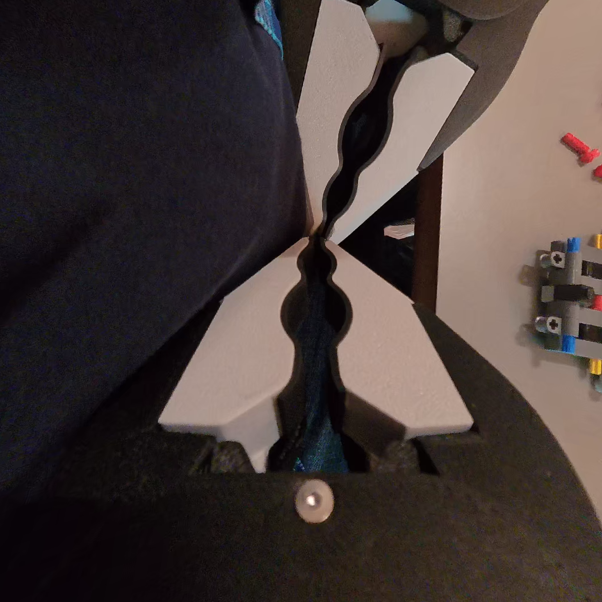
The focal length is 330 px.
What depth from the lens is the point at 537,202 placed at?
172 mm

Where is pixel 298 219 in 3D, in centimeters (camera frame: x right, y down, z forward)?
(-0.1, -3.5, 13.5)

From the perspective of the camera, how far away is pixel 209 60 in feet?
0.230

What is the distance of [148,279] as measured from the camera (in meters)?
0.069

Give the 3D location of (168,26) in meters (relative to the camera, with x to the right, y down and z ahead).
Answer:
(-0.026, -0.053, 0.061)

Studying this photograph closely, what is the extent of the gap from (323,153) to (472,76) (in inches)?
2.48

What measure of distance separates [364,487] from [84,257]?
59 millimetres

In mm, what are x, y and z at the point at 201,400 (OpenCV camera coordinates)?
(-20, 20, 71)

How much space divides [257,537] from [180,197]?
63mm

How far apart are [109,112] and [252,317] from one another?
54 millimetres

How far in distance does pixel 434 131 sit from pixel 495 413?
0.110 metres

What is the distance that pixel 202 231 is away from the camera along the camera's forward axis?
0.079 metres

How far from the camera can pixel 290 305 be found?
0.099 m

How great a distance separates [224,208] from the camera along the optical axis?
3.32 inches

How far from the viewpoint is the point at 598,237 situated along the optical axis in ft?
0.535

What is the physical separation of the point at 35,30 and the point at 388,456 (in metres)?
0.086

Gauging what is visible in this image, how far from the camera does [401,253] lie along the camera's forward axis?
183 mm

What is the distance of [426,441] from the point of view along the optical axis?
0.063 meters
